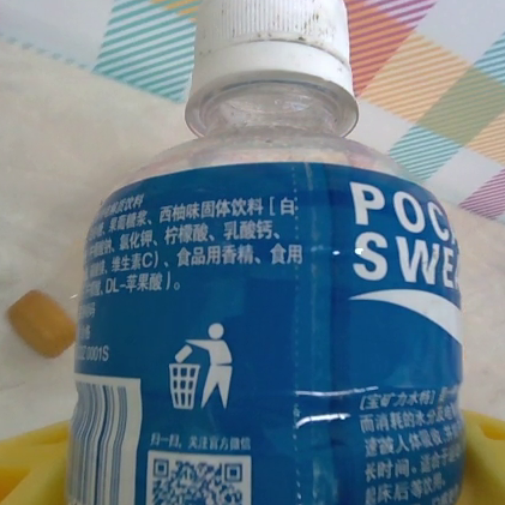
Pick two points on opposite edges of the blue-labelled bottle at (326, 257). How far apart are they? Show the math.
Real size ≈ 6.1 cm
Edges: (86, 257), (457, 257)
Size in the image = 457 − 86 = 371 px
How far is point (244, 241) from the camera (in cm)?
6.2
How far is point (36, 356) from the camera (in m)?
0.289
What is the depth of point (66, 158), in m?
0.377
